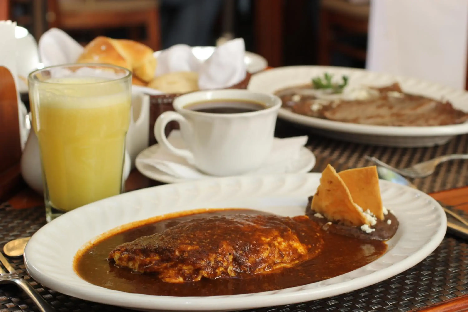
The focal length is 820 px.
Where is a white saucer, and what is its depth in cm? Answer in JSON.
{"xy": [165, 177], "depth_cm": 69.4}
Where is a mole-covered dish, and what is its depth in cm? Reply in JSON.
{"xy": [247, 244], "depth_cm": 54.5}
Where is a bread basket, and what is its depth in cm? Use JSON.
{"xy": [167, 105], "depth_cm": 75.5}
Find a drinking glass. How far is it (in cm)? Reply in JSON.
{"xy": [80, 131], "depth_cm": 63.2}
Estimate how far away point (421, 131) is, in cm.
78.8
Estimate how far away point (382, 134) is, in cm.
79.2
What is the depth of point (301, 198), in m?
0.646
